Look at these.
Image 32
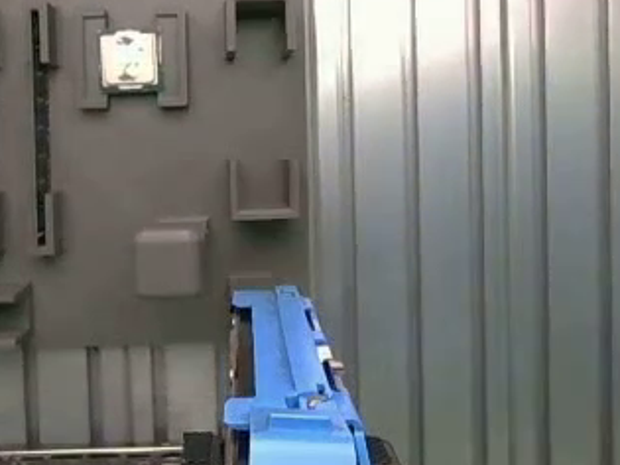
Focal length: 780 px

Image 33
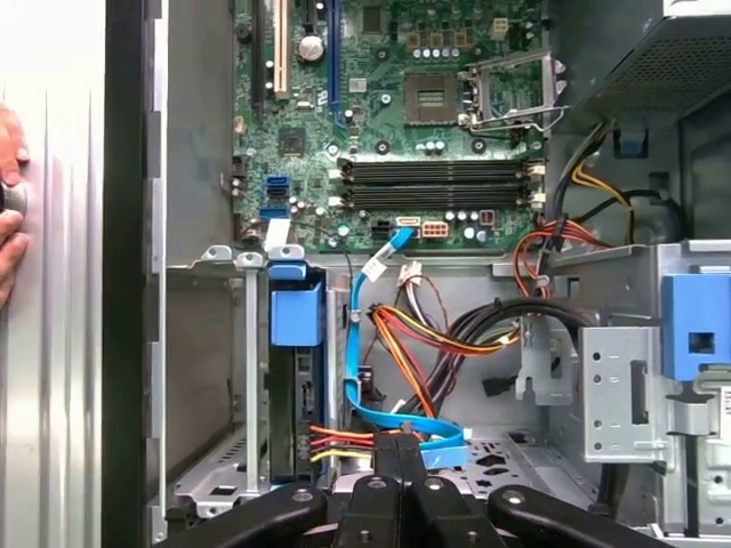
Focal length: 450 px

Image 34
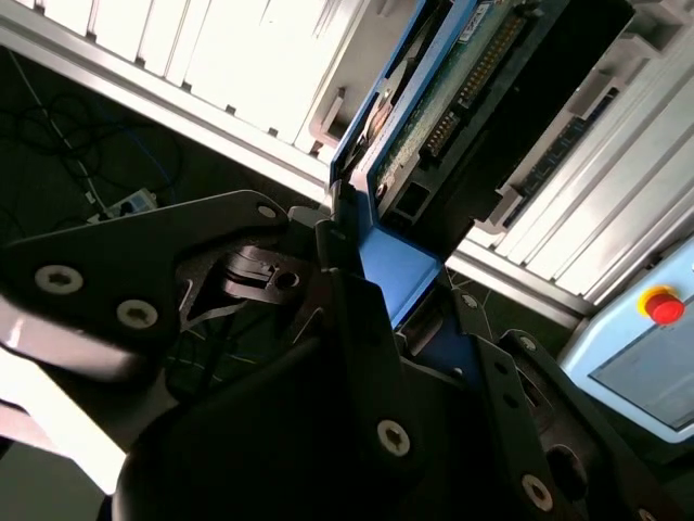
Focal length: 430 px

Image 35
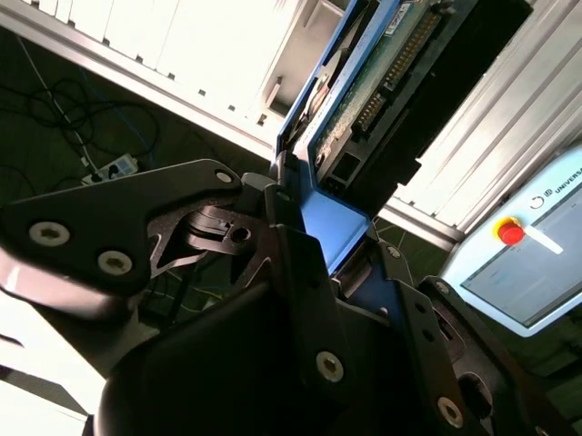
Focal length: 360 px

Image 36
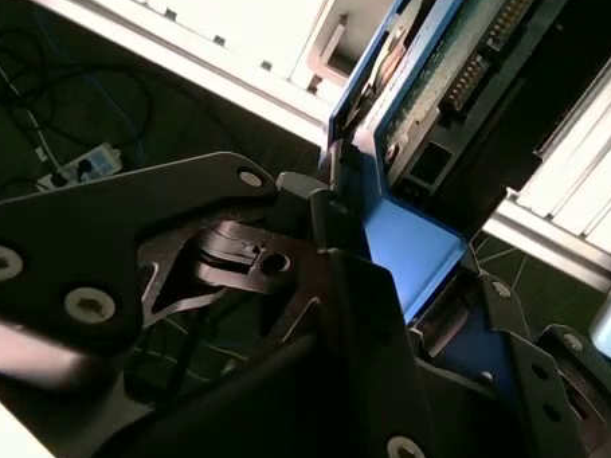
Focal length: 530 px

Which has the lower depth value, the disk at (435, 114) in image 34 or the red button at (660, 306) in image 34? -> Pretty sure it's the disk.
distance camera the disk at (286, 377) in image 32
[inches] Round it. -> About 7 in from the camera.
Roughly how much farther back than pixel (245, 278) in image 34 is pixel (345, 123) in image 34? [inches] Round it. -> Just about 10 in.
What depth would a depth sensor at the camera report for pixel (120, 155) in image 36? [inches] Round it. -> I'd say 54 in.
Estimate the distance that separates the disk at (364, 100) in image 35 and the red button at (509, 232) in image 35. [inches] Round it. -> Just about 17 in.
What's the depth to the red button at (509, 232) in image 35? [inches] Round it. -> Roughly 18 in.
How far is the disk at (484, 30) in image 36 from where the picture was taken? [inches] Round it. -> The camera is 5 in from the disk at (484, 30) in image 36.
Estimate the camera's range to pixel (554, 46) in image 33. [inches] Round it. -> 13 in or so.
